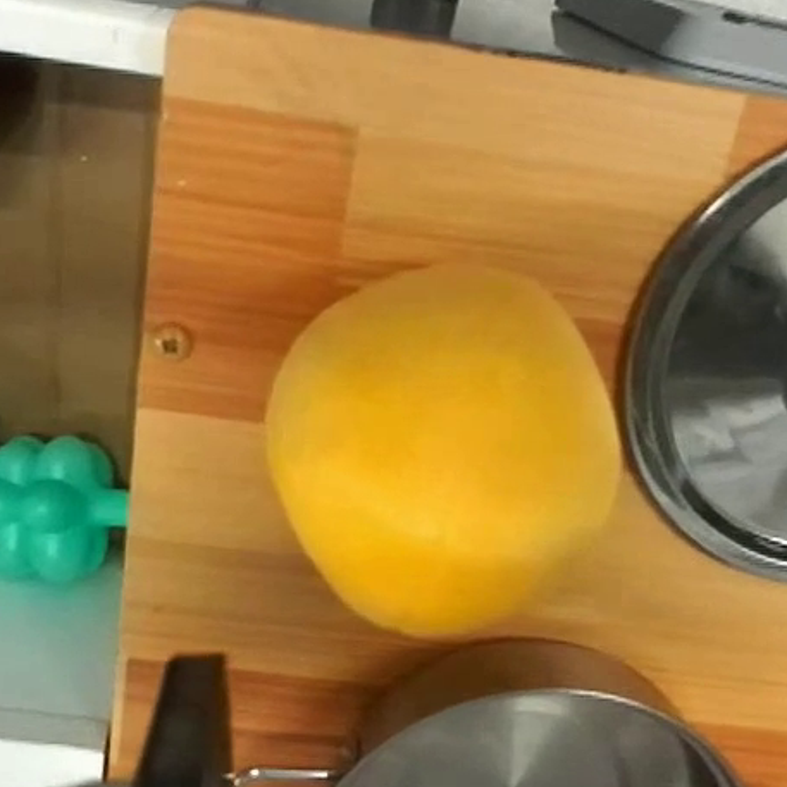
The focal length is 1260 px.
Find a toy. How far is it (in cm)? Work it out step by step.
Pixel: (24, 507)
Edge pixels: (1, 575), (7, 443)
Apparent size = sqrt((7 - 1)**2 + (575 - 443)**2) = 132 px
True size ~ 3.7 cm
Depth = focal length * true size / apparent size = 1260 * 3.7 / 132 = 35.3 cm
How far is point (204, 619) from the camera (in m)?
0.283
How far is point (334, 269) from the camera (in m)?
0.246
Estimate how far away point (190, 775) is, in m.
0.119
